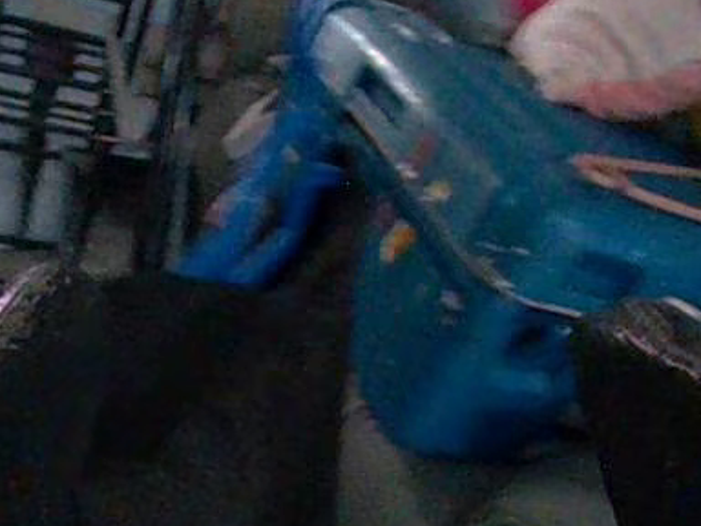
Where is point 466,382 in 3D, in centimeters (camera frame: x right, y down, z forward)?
(9.3, 9.7, 61.2)

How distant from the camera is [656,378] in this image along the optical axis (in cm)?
8.5

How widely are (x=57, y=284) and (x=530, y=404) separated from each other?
22.89 inches

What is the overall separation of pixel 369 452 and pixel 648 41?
1.531 ft

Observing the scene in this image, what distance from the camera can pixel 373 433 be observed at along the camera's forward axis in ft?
2.372

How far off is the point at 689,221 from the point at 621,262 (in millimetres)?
79

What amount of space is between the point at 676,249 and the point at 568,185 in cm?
8.9

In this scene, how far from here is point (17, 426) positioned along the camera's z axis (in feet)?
0.232

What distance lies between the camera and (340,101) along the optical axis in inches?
32.67

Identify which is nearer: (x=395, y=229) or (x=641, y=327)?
(x=641, y=327)

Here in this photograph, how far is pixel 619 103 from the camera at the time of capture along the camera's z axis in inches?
29.08

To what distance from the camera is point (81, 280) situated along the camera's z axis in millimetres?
91

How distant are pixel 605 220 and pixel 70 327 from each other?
518mm

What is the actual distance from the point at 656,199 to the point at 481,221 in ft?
0.430

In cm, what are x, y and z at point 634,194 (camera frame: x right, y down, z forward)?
(21.4, -5.1, 59.3)

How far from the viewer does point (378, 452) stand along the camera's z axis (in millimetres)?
714

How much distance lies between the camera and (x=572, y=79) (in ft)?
2.485

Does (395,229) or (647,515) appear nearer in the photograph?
(647,515)

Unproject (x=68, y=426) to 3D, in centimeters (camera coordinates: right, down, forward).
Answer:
(-3.2, 1.9, 8.2)

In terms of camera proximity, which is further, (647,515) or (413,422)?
(413,422)

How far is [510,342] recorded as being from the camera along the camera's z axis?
0.587 meters
